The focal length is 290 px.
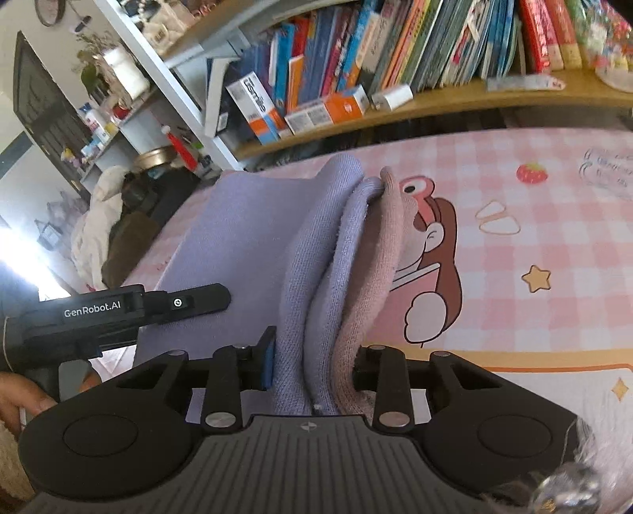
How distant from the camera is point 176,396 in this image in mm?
68

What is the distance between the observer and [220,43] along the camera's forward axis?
1.936ft

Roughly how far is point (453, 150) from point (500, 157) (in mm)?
66

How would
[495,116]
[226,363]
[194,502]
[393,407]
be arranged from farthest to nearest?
[495,116], [226,363], [393,407], [194,502]

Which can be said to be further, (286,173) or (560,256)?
(286,173)

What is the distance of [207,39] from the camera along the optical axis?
0.486m

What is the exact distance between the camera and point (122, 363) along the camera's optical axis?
376 millimetres

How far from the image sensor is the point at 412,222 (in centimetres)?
28.1

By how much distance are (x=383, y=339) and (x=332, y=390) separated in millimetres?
122

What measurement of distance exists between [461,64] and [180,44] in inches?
19.32

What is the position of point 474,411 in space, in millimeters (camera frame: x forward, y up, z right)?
(53, -34, 38)

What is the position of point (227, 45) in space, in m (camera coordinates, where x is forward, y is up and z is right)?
(0.608, 0.579, -0.209)

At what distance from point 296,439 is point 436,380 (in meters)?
0.045

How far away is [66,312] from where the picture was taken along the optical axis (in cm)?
10.8

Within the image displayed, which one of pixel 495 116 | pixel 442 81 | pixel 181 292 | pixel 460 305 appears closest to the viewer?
pixel 181 292

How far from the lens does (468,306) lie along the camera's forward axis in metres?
0.195

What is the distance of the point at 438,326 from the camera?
0.198 m

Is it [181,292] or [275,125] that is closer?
[181,292]

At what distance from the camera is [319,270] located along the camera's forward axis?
0.127 meters

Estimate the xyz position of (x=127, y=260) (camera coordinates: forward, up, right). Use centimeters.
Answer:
(60.6, 0.7, -42.1)

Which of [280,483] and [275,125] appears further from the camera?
[275,125]

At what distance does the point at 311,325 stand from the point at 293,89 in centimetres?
51.1

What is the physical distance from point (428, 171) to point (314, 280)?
10.59 inches
